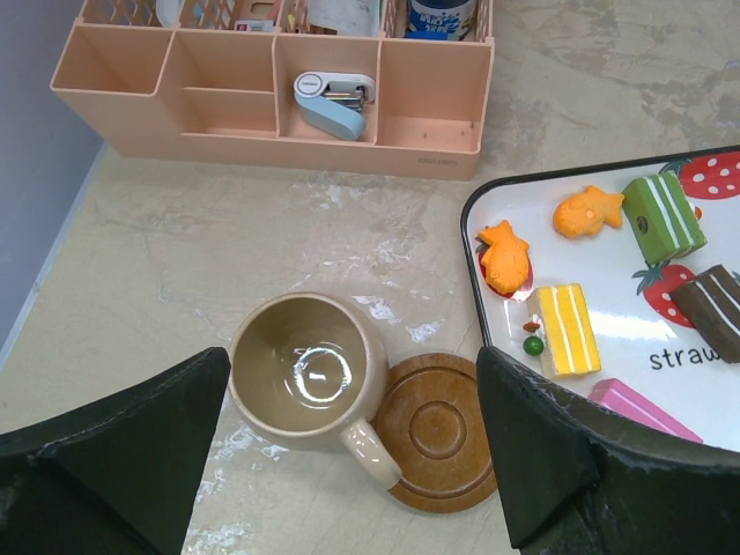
Prompt: How far away from the fingertips is the tan mug at 309,361?
Response: roughly 7.7 inches

Prompt: How far away from the fingertips is the white strawberry-print tray at 661,357?
Response: roughly 11.5 inches

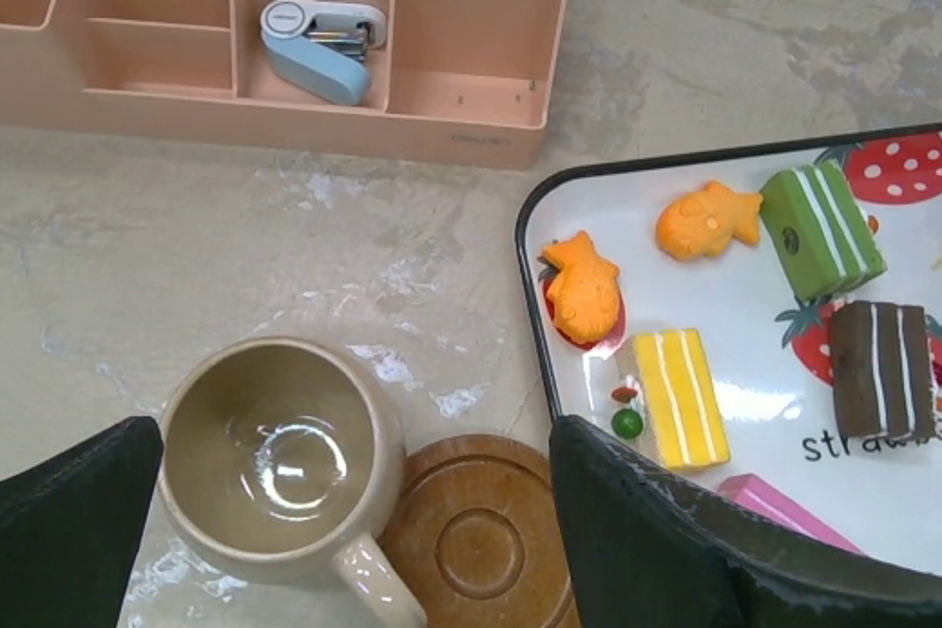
Prompt: How far away from the fingertips is the white strawberry-print tray at 886,493?
Response: roughly 12.4 inches

Prompt: How far away from the fingertips is the tan mug at 279,484?
Response: roughly 8.0 inches

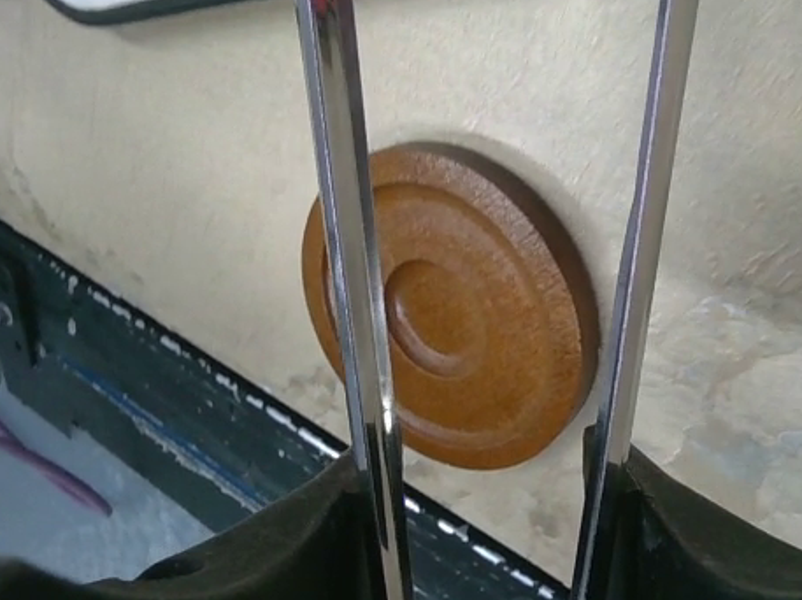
Prompt: How far away from the fingertips is the brown round saucer at 488,286?
Response: roughly 2.6 inches

